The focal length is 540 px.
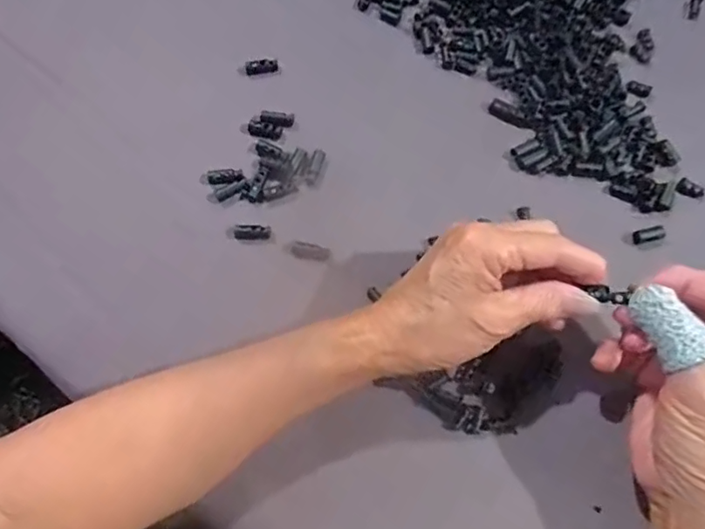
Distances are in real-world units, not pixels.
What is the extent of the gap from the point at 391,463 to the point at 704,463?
0.159 metres

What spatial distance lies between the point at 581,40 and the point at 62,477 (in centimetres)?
44.3

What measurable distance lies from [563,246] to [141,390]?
0.239 meters

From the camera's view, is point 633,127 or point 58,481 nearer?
point 58,481

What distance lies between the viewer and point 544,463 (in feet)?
1.095

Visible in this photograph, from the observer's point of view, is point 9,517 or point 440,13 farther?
point 440,13

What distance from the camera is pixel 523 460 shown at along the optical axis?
33.5 centimetres

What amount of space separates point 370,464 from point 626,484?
0.482ft

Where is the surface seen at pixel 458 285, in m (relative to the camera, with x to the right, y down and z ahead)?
(0.053, 0.011, 0.281)

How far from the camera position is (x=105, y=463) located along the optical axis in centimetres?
26.9

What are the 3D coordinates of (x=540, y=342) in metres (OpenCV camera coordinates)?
(0.117, 0.049, 0.349)

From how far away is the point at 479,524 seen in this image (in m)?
0.328

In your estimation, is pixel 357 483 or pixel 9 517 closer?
pixel 9 517

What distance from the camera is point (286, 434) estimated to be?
0.334 meters

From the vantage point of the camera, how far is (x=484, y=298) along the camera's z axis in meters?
0.283

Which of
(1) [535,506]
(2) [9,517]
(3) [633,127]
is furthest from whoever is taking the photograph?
(3) [633,127]

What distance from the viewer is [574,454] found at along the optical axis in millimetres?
335

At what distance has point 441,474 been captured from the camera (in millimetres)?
336

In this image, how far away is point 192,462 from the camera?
28.4 cm

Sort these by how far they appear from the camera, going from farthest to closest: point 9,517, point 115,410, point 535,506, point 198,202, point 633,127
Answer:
point 198,202 > point 633,127 > point 535,506 > point 115,410 > point 9,517

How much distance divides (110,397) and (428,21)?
354 mm

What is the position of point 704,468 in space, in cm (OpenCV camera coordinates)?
(15.9, 9.3, 26.0)

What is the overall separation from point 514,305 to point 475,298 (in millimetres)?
21
